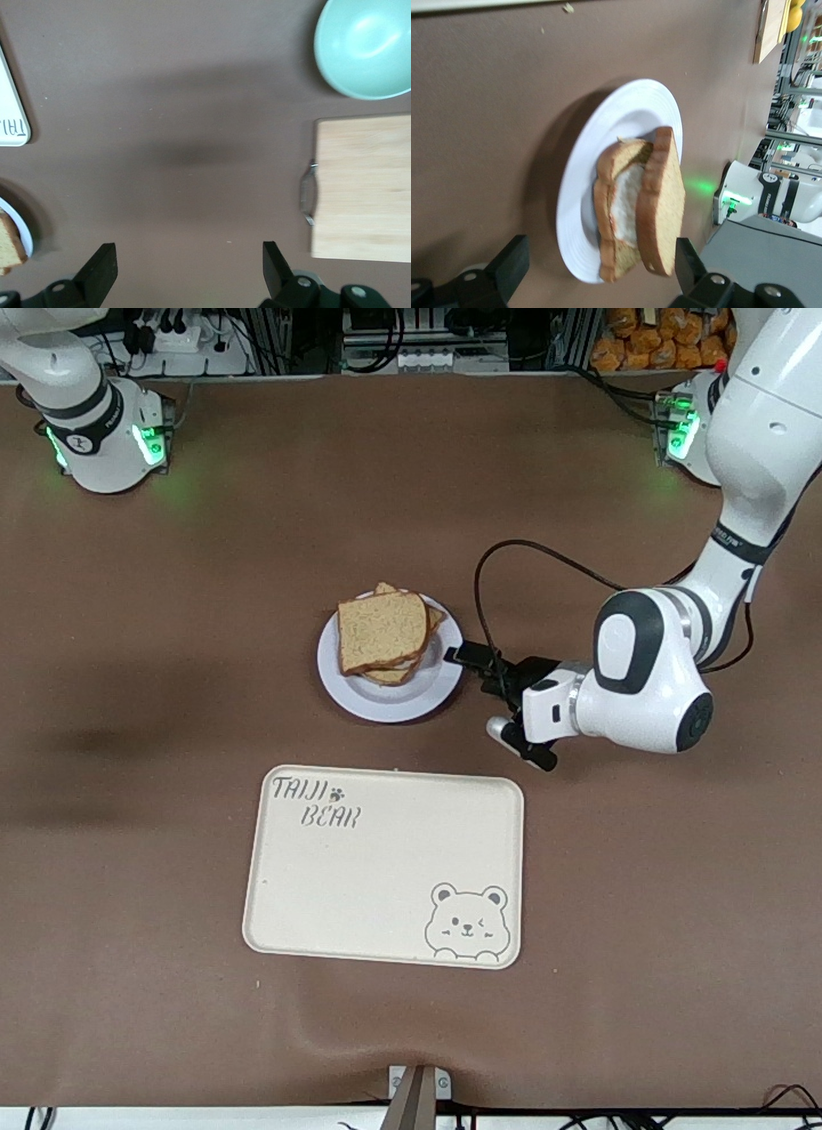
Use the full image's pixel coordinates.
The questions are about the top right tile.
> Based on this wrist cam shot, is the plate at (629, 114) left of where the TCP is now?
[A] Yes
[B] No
[B]
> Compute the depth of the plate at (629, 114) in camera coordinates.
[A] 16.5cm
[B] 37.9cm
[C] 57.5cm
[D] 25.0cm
[D]
